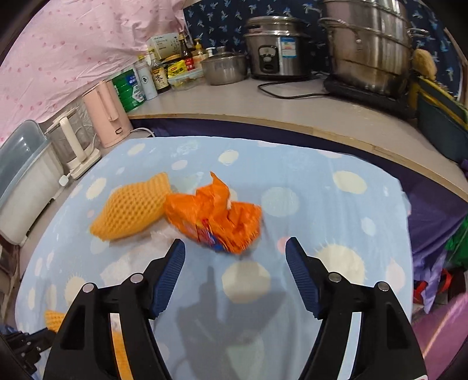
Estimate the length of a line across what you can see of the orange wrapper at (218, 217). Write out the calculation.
Physical span ~ 8.2 cm
Opposite edges: (185, 194), (252, 241)
Span in the image = sqrt((252 - 185)**2 + (241 - 194)**2) = 82 px
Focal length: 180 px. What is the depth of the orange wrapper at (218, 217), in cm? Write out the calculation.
Depth = focal length * physical span / span in the image = 180 * 8.2 / 82 = 18.0 cm
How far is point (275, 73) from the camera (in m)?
0.497
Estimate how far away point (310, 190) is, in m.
0.221
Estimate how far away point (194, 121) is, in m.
0.425
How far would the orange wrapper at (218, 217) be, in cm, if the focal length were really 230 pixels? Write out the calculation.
Depth = focal length * physical span / span in the image = 230 * 8.2 / 82 = 23.0 cm
